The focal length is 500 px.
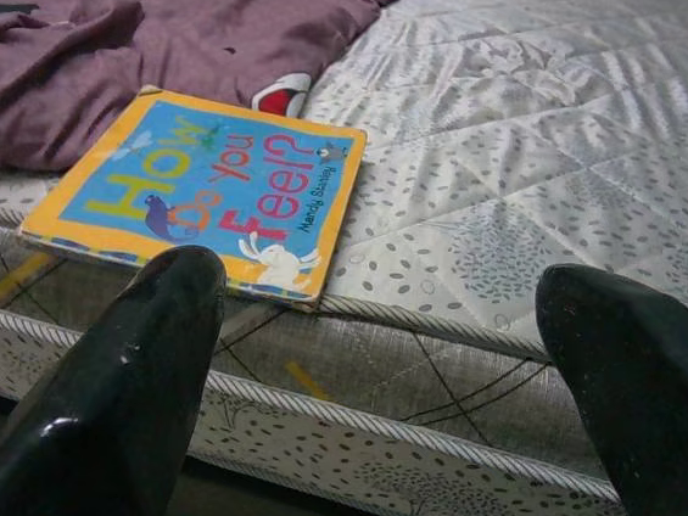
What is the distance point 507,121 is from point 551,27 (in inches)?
12.93

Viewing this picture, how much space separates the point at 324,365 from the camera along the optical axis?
0.30 metres

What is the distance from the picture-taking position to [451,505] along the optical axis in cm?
35.1

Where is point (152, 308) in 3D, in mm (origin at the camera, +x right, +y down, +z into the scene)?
(-28, 7, 72)

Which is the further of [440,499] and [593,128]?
[593,128]

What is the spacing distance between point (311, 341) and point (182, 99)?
234mm

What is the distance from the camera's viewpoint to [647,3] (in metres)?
0.83

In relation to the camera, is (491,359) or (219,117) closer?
(491,359)

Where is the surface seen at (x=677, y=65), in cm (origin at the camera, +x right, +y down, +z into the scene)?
(43.4, -25.1, 62.4)

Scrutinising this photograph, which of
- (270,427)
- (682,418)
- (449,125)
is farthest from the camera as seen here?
(449,125)

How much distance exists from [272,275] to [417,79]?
1.111 ft

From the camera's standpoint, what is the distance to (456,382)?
28.3cm

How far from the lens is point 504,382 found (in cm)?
27.8

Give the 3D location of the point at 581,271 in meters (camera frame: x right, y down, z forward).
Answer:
(0.043, 0.003, 0.089)

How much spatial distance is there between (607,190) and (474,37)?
1.147ft

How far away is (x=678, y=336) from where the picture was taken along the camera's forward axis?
0.211 feet

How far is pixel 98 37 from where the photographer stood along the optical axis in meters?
0.41

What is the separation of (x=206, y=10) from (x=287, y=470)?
507mm

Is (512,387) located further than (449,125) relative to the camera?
No

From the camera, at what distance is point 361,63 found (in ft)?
1.82

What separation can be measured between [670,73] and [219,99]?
0.55m

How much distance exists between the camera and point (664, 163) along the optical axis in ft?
1.43

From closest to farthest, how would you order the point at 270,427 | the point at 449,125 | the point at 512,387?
the point at 512,387 → the point at 270,427 → the point at 449,125
